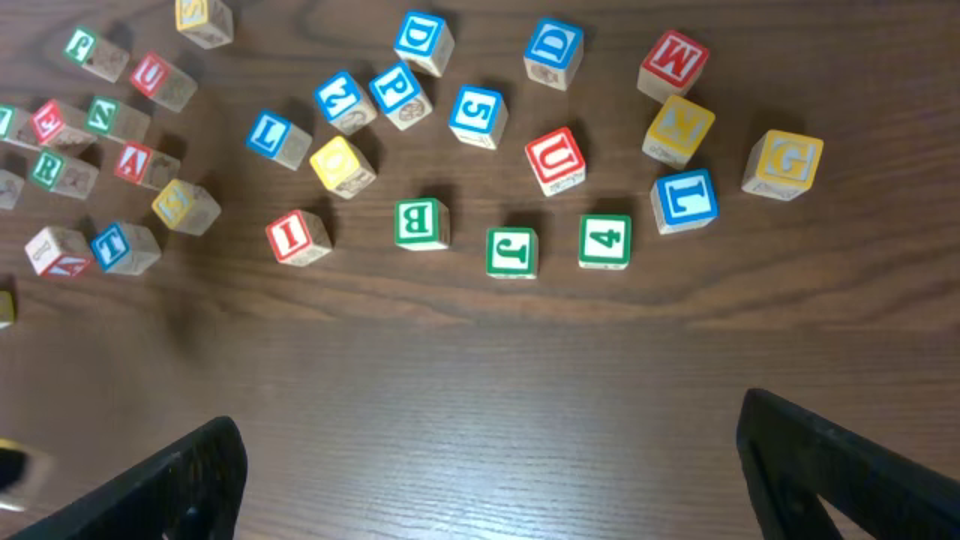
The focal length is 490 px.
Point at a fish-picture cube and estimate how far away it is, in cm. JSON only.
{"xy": [681, 194], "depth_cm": 28.9}
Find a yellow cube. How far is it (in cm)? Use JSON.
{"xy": [678, 129], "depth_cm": 29.4}
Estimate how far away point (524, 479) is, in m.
0.322
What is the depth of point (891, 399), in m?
0.280
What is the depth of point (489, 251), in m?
0.312
